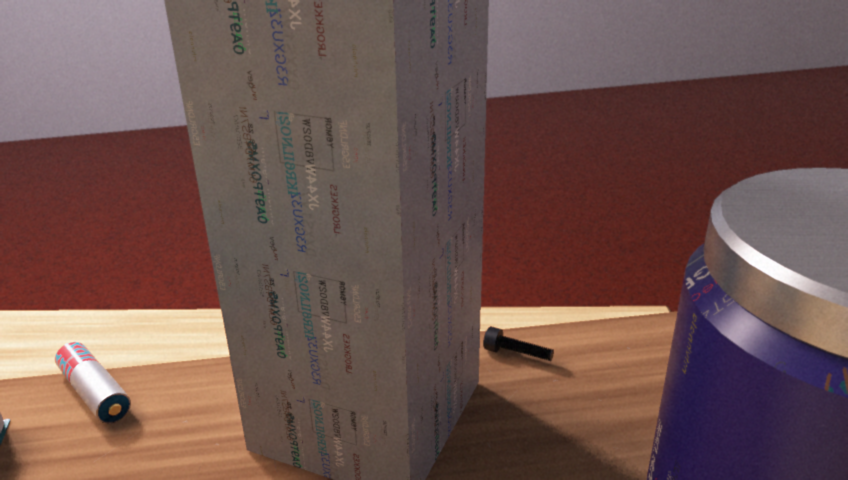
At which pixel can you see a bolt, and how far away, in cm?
(513, 344), 32.0 cm

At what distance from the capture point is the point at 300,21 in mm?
179

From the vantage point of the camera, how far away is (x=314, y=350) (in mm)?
231

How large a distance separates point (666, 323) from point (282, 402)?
7.77 inches

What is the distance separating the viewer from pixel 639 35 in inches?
148.71

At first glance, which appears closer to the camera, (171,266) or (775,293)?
(775,293)

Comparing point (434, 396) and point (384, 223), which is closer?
point (384, 223)

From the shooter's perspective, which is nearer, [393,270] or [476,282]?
[393,270]

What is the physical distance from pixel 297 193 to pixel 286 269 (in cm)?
2.9

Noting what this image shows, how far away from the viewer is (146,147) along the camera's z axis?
311.9 centimetres

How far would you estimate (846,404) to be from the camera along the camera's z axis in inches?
5.50

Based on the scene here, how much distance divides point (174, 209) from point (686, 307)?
255.1cm

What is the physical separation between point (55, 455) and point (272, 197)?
0.502 feet

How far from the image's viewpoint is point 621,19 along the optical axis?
370.9 cm

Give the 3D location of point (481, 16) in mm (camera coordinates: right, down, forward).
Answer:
(19, -73, 227)

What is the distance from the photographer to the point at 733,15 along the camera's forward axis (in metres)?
3.864

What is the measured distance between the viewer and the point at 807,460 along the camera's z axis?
0.150 metres

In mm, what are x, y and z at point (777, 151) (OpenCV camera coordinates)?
(1507, -377, 2946)
